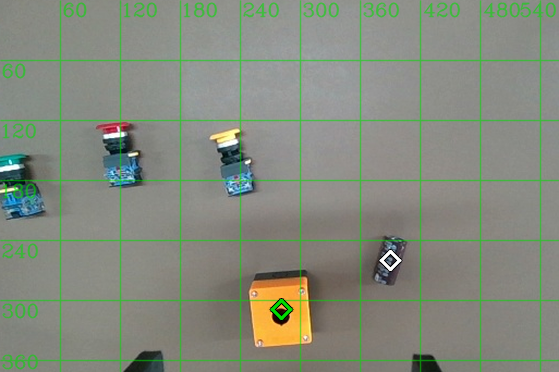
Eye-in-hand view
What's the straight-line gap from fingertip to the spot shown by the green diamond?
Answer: ~37.8 cm
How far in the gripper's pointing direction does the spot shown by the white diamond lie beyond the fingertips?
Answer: ~38.4 cm
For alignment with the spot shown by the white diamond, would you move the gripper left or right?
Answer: right
